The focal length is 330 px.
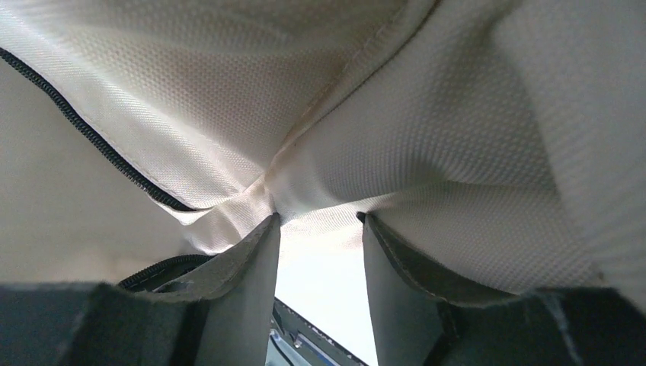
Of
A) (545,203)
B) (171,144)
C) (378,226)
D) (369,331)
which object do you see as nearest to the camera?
(545,203)

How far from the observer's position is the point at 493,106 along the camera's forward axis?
0.274 feet

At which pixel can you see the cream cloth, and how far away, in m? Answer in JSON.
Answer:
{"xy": [320, 174], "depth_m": 0.127}

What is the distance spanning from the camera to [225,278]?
78 millimetres

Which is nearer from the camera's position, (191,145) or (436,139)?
(436,139)

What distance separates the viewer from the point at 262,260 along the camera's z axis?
0.104 meters

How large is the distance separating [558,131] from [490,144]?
0.016 meters

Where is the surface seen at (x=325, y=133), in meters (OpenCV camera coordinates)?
(0.000, -0.018, 0.119)

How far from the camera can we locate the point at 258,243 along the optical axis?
10.6cm

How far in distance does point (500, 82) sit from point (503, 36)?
11 millimetres

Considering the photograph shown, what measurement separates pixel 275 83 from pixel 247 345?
0.079 metres

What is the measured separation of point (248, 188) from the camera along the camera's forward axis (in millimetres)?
160

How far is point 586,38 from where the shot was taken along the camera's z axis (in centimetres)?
6.5

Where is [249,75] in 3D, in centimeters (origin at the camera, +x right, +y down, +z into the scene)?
(-2.5, -3.5, 10.8)

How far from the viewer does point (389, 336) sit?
0.091m

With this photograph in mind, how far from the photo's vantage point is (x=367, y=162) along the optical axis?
0.109m

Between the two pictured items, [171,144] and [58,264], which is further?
[58,264]
